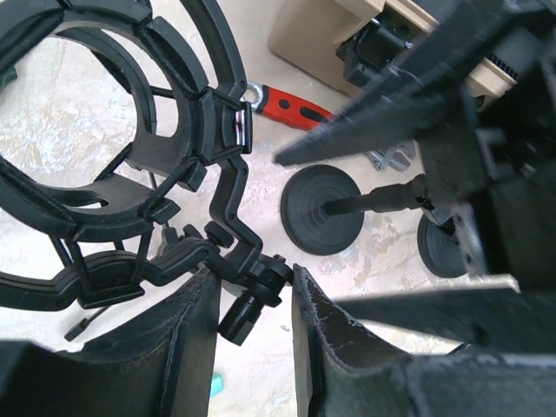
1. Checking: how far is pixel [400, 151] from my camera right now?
Somewhere near 50.3 centimeters.
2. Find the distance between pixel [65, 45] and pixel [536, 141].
Looks like 40.3 centimeters.
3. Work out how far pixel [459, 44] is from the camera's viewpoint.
Estimated at 12.7 centimeters.
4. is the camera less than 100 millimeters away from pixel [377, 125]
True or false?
False
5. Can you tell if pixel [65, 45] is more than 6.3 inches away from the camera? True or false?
True
